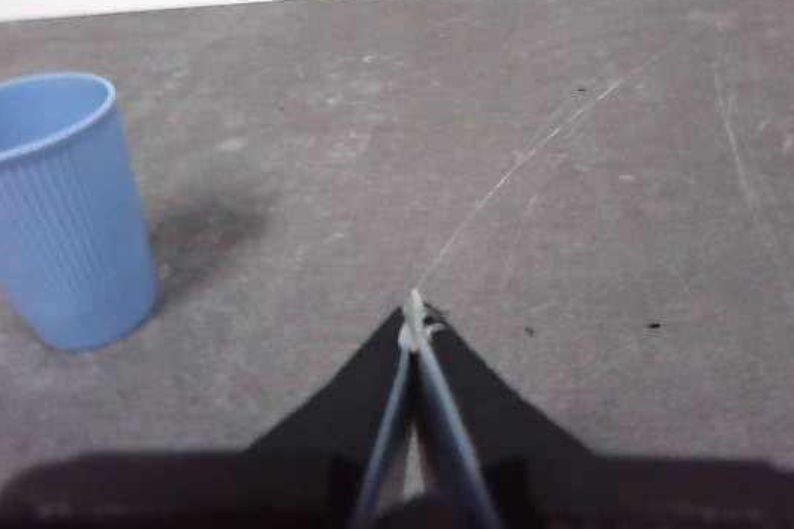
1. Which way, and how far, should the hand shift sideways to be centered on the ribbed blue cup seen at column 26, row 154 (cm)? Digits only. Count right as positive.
-14.3
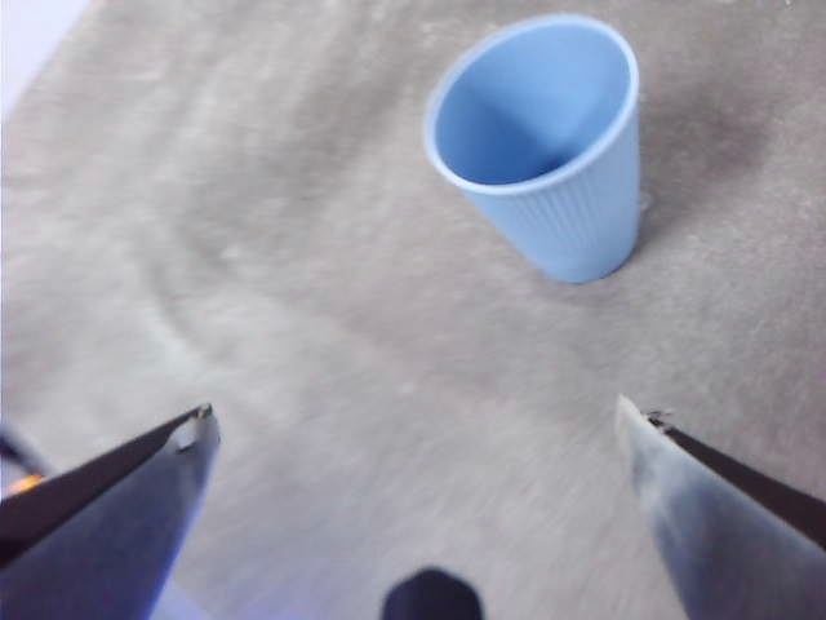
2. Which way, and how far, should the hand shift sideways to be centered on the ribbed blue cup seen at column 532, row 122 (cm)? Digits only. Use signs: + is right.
+5.2
